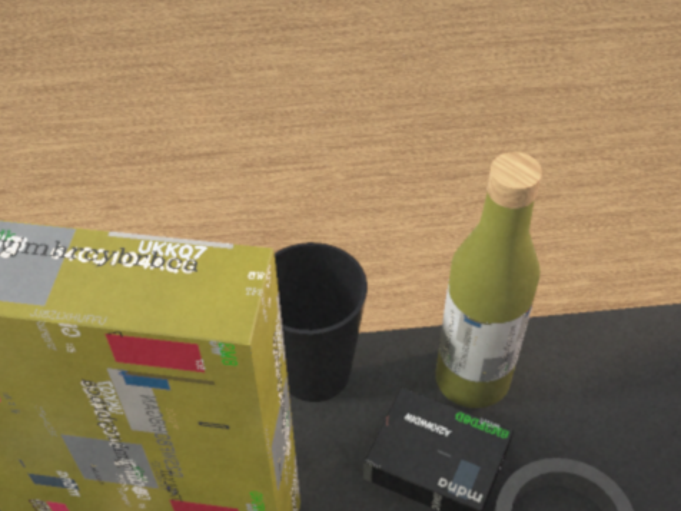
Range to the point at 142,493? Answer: about 53.9 cm
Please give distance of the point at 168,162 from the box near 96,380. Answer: about 153.8 cm
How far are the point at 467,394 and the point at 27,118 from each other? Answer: about 160.8 cm
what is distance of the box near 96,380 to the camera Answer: about 43.7 cm
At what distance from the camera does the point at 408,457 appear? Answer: about 64.6 cm
